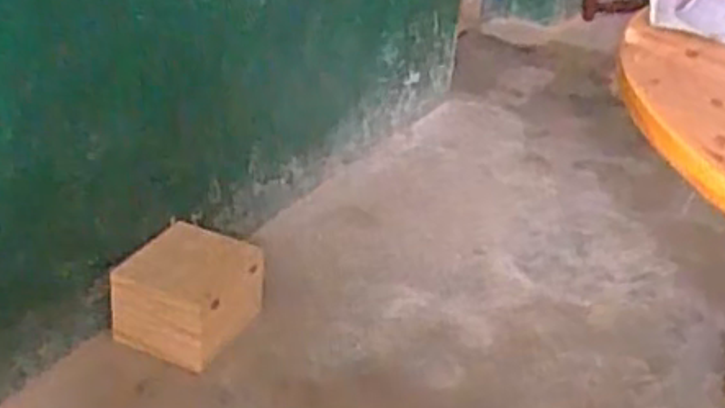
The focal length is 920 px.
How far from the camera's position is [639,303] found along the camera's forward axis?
1942 millimetres

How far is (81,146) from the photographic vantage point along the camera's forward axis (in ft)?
4.81

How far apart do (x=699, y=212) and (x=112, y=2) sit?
65.13 inches

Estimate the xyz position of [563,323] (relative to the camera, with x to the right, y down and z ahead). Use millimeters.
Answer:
(406, 241, 1852)

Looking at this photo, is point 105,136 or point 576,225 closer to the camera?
point 105,136

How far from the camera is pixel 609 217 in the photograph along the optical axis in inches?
89.73

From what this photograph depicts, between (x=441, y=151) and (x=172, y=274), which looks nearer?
(x=172, y=274)

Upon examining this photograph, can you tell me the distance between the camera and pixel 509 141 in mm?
2694

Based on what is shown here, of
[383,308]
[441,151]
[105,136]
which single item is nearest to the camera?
[105,136]

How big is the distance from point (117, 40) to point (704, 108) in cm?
95.4

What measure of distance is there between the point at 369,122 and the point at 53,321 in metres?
1.05

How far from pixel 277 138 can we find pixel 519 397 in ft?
2.49

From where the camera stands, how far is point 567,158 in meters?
2.64

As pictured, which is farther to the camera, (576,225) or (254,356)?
(576,225)

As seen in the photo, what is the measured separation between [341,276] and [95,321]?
51.2 cm

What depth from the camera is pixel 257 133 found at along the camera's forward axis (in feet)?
6.32

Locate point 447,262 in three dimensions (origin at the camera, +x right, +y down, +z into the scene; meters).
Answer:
(0.185, 0.128, 1.996)

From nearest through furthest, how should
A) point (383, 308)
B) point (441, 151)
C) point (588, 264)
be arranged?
point (383, 308) < point (588, 264) < point (441, 151)

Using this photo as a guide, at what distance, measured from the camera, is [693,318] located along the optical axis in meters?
1.88

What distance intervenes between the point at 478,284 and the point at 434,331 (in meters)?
0.23

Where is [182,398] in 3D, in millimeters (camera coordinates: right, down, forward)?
(-296, 320, 1514)

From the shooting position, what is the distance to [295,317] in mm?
1741

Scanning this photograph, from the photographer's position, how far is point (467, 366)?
167.4cm
